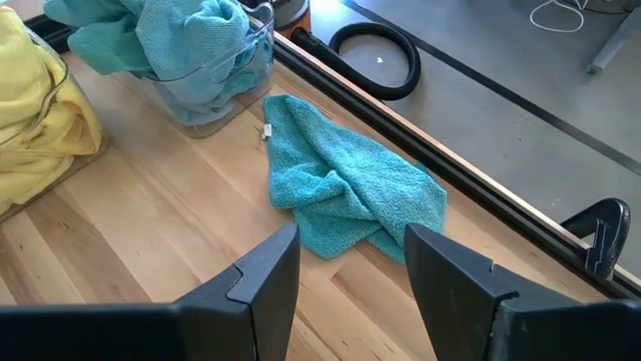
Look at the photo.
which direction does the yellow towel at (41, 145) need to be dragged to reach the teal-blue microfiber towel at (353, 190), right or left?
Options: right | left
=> right
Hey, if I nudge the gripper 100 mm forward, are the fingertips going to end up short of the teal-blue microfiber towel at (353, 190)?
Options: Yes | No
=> Yes
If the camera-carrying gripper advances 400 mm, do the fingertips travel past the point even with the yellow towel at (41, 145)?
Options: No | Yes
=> Yes
